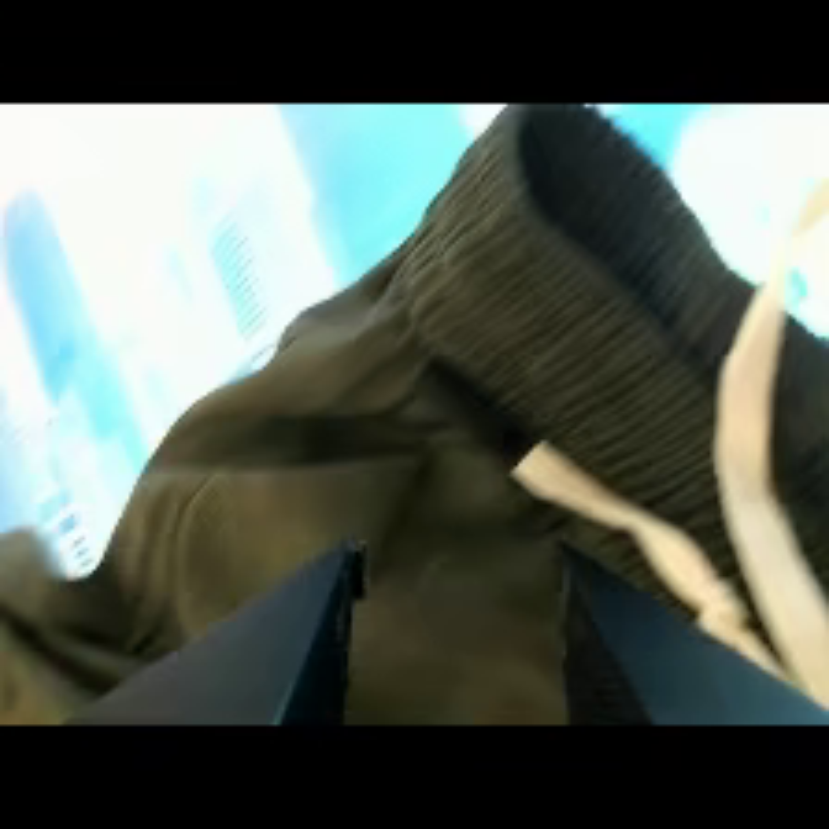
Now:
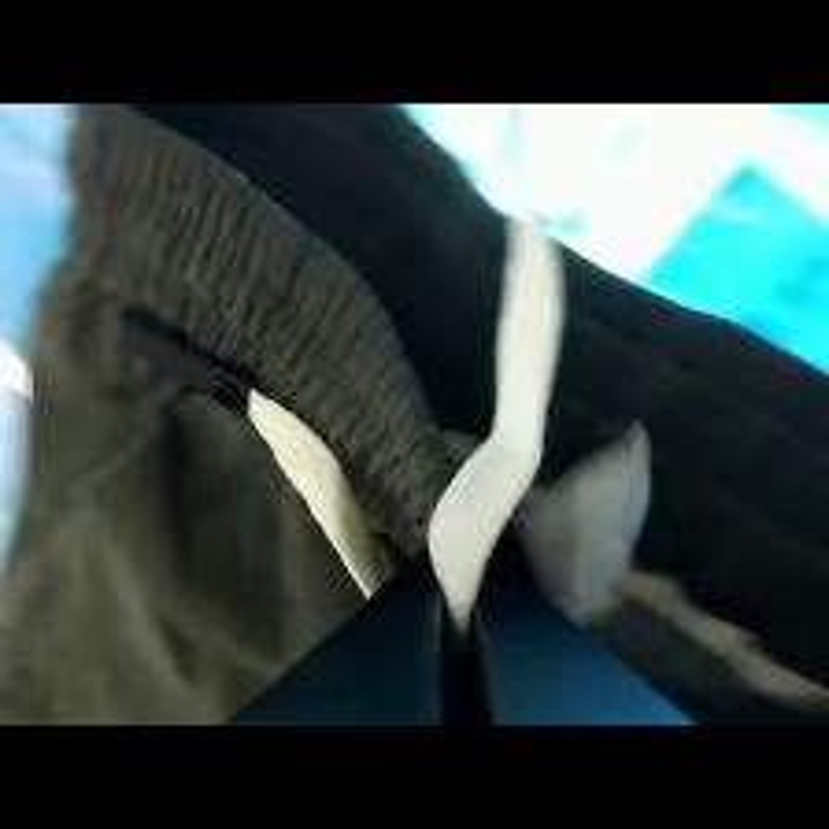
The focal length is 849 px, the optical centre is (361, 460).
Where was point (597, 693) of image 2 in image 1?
on the gripper
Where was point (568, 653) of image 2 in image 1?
on the gripper
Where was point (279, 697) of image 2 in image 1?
on the gripper
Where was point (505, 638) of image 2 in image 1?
on the gripper
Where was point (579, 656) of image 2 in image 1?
on the gripper
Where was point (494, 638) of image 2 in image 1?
on the gripper
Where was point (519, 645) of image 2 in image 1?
on the gripper
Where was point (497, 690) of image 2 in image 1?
on the gripper
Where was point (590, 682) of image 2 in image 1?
on the gripper
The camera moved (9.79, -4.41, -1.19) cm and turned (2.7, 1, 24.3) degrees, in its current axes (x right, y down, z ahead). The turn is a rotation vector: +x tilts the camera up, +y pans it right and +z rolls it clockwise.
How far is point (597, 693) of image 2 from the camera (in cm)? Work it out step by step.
In image 1: it moves with the camera, so can't triangulate
Estimated depth: about 10.6 cm
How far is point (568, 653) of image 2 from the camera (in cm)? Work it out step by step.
In image 1: it moves with the camera, so can't triangulate
Estimated depth: about 11.7 cm
